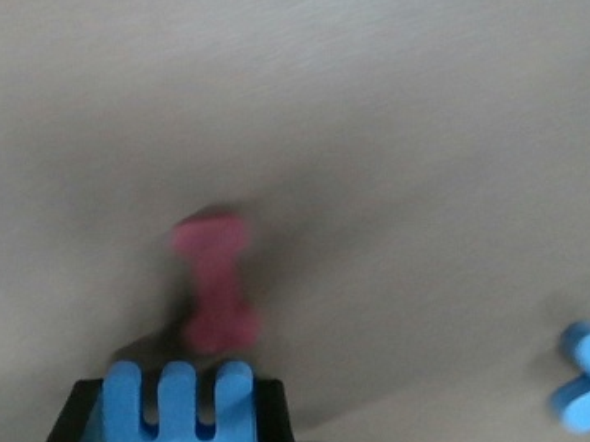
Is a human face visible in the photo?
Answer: No, a human face is not visible in the photo.
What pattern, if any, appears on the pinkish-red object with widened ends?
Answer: None; a plain solid colour
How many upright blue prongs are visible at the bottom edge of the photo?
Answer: Three upright blue prongs are visible at the bottom edge.
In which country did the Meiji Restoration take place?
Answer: The Meiji Restoration took place in Japan.
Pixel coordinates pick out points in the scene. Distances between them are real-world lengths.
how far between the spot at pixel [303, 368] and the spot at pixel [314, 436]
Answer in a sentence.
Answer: Between the spot at pixel [303, 368] and the spot at pixel [314, 436], the distance is 0.019 m.
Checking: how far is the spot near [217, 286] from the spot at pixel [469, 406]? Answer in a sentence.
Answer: As the crow flies, the spot near [217, 286] to the spot at pixel [469, 406] is 0.072 m.
